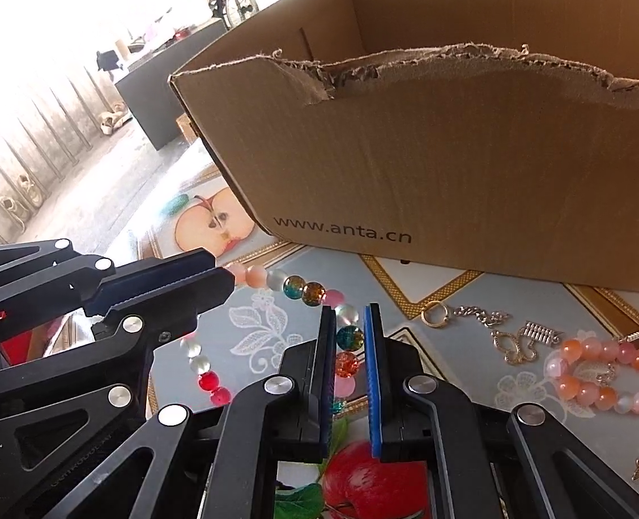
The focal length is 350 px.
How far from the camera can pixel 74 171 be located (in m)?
1.788

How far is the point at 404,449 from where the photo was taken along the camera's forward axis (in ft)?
0.211

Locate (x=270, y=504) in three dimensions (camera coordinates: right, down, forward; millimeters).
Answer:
(-10, 45, 52)

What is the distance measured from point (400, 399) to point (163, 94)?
5.098 ft

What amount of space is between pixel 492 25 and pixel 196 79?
21.0cm

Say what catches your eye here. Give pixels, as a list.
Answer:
- gold pendant (516,349)
- orange-and-white bead bracelet (607,371)
- ring (426,318)

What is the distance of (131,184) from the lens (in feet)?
4.417

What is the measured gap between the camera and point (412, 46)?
0.229 meters

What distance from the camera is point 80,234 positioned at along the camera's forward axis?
1270mm

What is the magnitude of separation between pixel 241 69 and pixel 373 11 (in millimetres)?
185

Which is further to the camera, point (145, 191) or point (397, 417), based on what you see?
point (145, 191)

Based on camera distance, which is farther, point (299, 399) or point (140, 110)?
point (140, 110)

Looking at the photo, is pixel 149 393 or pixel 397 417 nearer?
pixel 397 417

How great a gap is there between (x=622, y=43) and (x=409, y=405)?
0.904ft

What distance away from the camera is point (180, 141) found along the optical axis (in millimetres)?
1407

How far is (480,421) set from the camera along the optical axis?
63 mm

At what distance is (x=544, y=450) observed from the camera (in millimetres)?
49

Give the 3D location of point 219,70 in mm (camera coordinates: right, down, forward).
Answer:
(-37, -66, 108)
